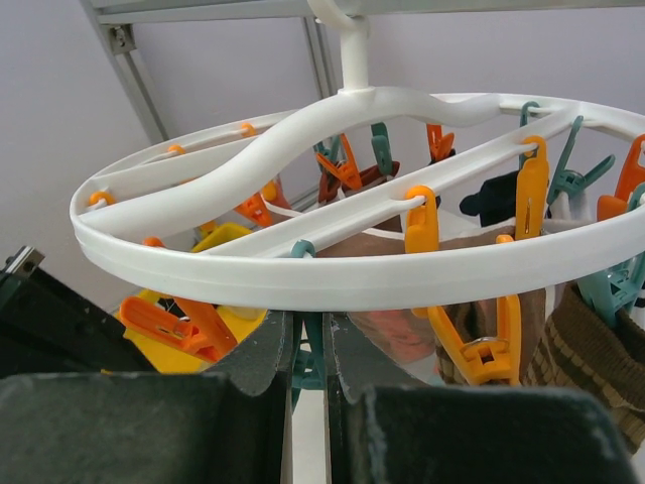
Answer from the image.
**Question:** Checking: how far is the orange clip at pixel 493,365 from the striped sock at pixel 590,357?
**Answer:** 8.0 centimeters.

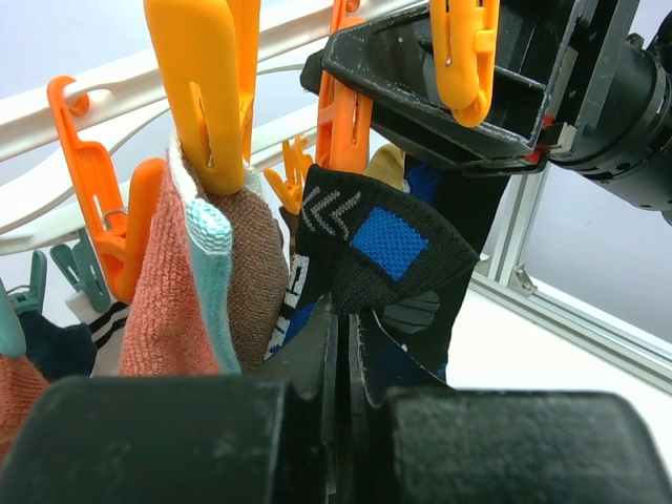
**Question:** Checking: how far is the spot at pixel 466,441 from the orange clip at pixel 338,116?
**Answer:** 13.3 centimeters.

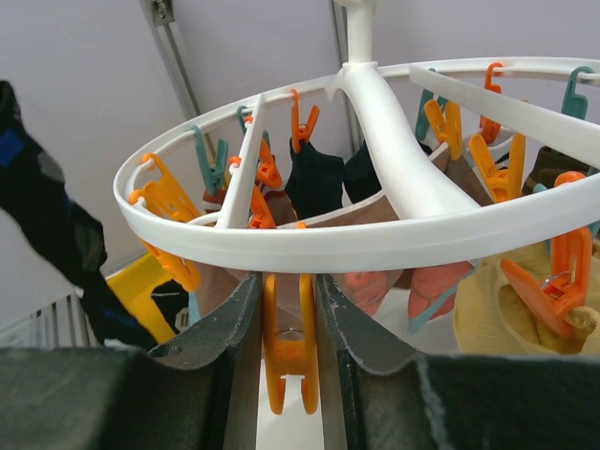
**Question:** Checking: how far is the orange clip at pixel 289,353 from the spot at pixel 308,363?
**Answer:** 0.7 centimeters.

